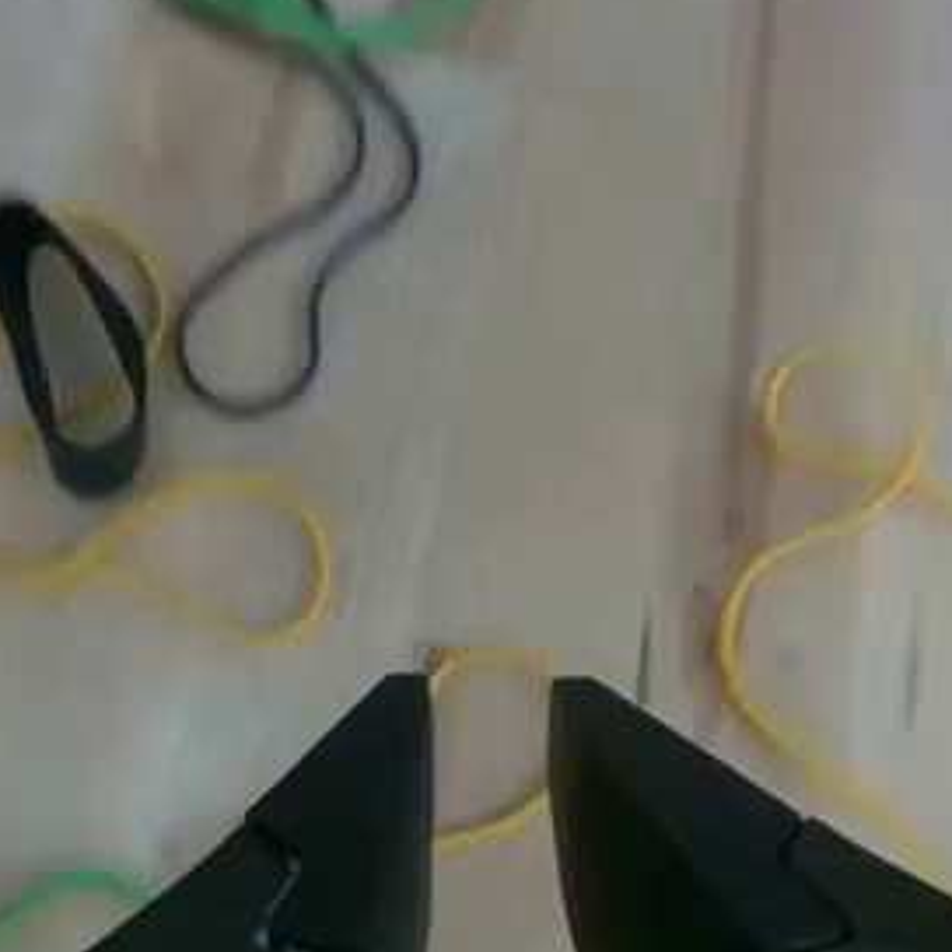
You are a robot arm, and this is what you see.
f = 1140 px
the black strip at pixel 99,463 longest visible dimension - 5.4 cm
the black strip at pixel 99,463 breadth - 2.2 cm
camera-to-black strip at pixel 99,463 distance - 20.3 cm
